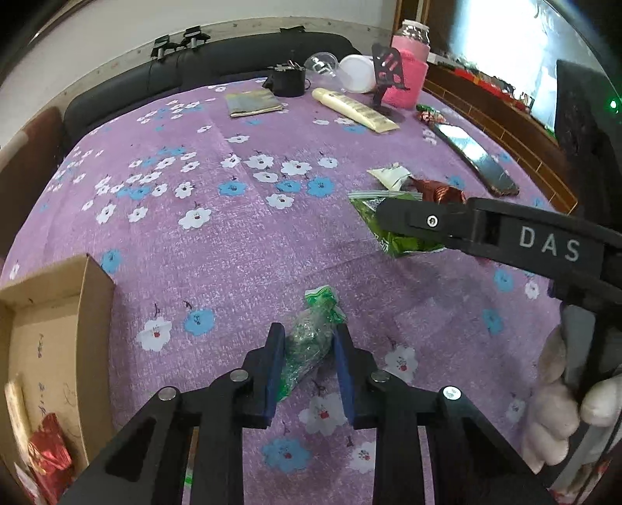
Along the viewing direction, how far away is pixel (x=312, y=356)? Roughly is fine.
The camera is 11 cm from pixel (x=312, y=356).
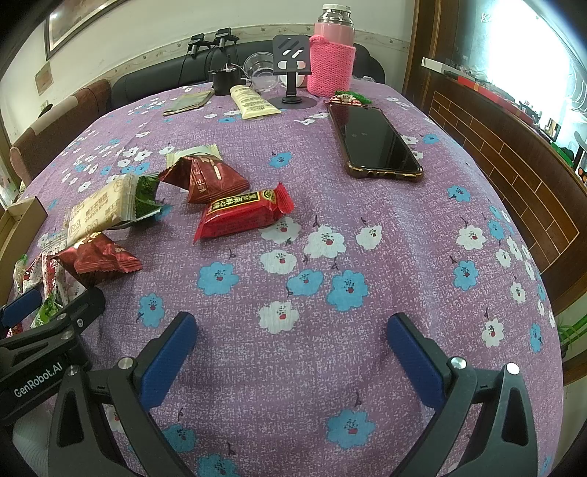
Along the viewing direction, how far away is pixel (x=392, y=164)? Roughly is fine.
The camera is 18 cm from pixel (x=392, y=164).
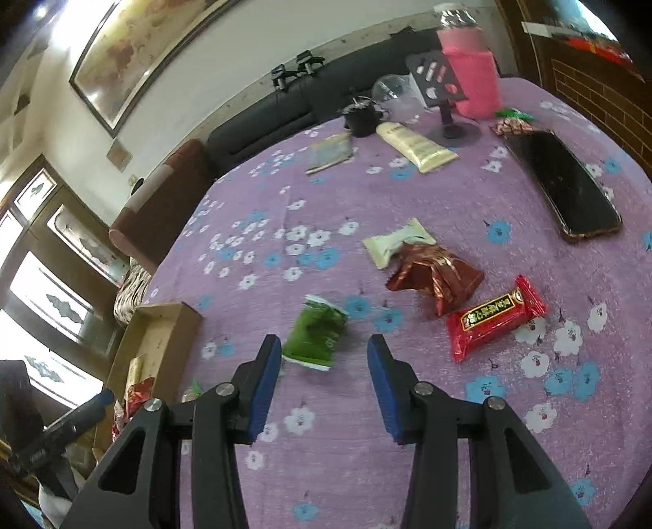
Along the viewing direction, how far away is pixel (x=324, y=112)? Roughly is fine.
The camera is 112 cm from pixel (x=324, y=112).
